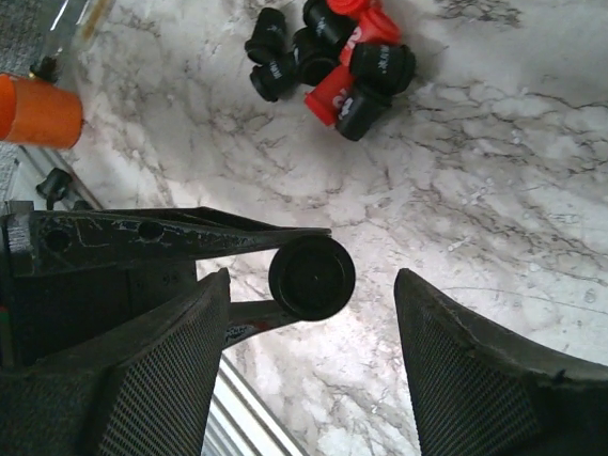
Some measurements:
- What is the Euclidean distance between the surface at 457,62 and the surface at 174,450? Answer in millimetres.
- The surface at 457,62 and the surface at 174,450 sit about 306 millimetres from each other.
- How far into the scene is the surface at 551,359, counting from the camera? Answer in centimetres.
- Looking through the camera, the surface at 551,359 is about 7.2 centimetres away.
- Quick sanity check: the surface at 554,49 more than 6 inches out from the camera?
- yes
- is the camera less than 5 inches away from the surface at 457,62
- no
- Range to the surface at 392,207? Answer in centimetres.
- The surface at 392,207 lies at roughly 33.2 centimetres from the camera.
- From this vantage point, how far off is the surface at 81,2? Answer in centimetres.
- The camera is separated from the surface at 81,2 by 55.4 centimetres.
